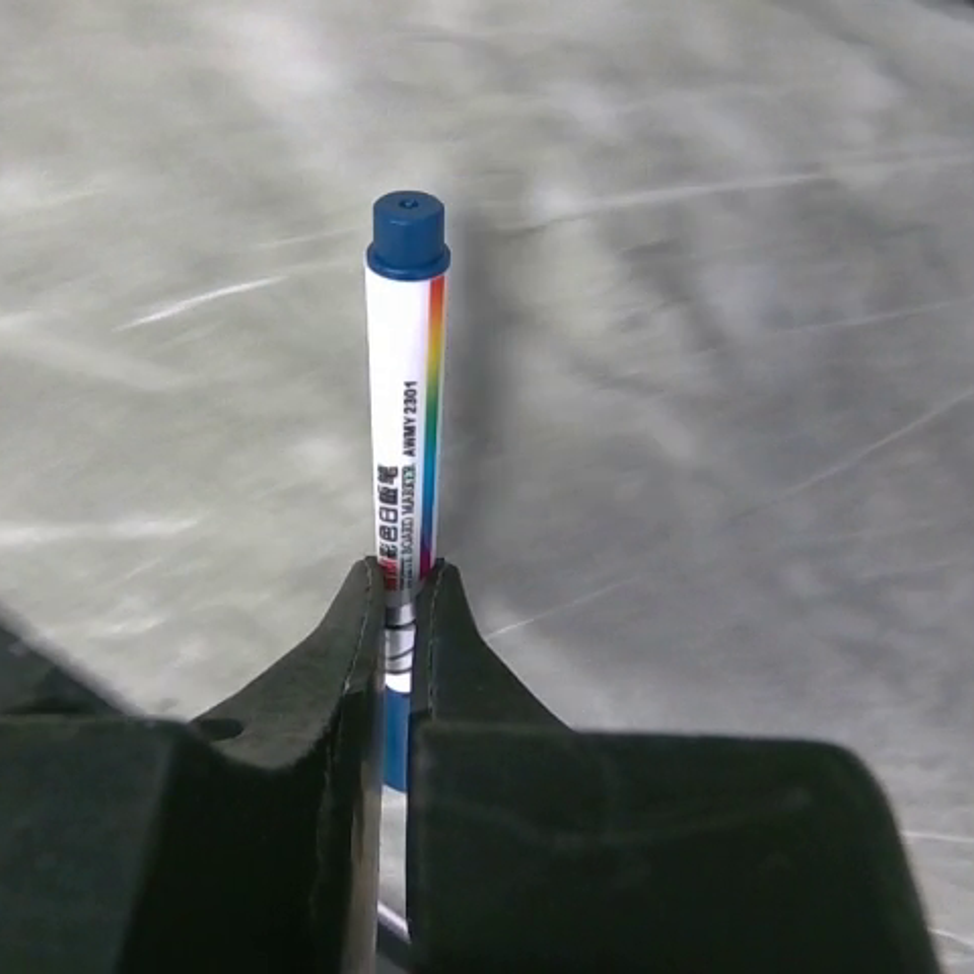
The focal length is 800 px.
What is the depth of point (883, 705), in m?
0.160
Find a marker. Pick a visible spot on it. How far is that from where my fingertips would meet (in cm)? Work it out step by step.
Where the fingertips would meet: pixel (407, 581), depth ≈ 14.9 cm
Marker: pixel (408, 258), depth ≈ 9.6 cm
Forward = object depth - fingertip depth = 9.6 - 14.9 = -5.3 cm
Right of the fingertips ≈ 0.2 cm
Down from the fingertips ≈ -4.5 cm
Total distance = √(forward² + right² + down²) = √((-5.3)² + 0.2² + (-4.5)²) = 7.0 cm
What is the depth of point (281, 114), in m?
0.113
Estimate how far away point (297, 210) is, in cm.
12.1
